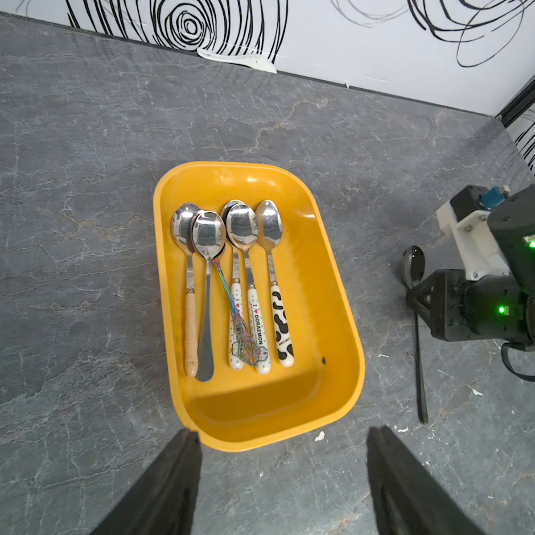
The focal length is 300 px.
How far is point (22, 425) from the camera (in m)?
0.229
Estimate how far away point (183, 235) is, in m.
0.321
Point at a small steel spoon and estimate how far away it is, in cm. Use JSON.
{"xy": [269, 218], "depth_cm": 35.2}
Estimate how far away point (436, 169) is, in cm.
55.0
